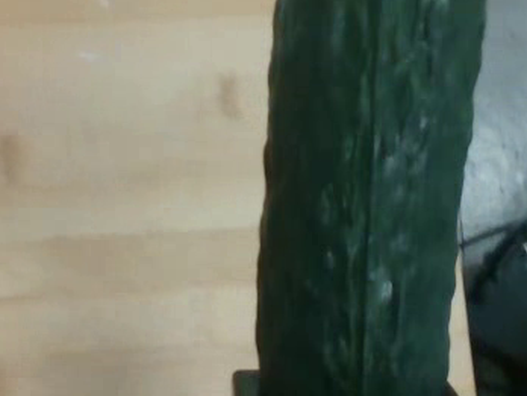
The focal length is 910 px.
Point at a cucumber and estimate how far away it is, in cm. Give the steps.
Pixel: (380, 2)
Edges: (264, 209), (455, 228)
Size in the image = sqrt((455 - 264)^2 + (228 - 209)^2) = 192 px
Physical size: about 3.0 cm
Depth = focal length * physical size / size in the image = 910 * 3.0 / 192 = 14.2 cm
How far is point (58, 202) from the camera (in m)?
0.385
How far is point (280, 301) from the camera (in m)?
0.145
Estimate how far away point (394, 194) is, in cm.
13.5
